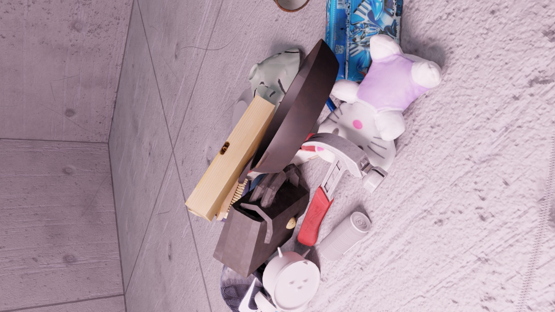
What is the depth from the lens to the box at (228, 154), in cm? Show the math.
Opposite edges: (270, 102), (196, 216)
Real span across the line of sight ≈ 28.8 cm
Span in pixels = sqrt((270 - 196)^2 + (216 - 102)^2) = 136 px
Focal length ≈ 400 px
Depth = focal length * real span / span in pixels = 400 * 28.8 / 136 = 84.7 cm
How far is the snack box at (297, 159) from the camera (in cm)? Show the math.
Opposite edges: (246, 175), (314, 133)
Real span across the line of sight ≈ 17.2 cm
Span in pixels = sqrt((314 - 246)^2 + (175 - 133)^2) = 80 px
Depth = focal length * real span / span in pixels = 400 * 17.2 / 80 = 86.0 cm
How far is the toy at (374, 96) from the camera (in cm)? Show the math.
Opposite edges: (432, 61), (371, 164)
Real span across the line of sight ≈ 18.1 cm
Span in pixels = sqrt((432 - 371)^2 + (164 - 61)^2) = 120 px
Depth = focal length * real span / span in pixels = 400 * 18.1 / 120 = 60.3 cm
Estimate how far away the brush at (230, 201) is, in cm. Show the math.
Opposite edges: (247, 179), (216, 220)
Real span across the line of sight ≈ 11.6 cm
Span in pixels = sqrt((247 - 216)^2 + (220 - 179)^2) = 51 px
Depth = focal length * real span / span in pixels = 400 * 11.6 / 51 = 91.0 cm
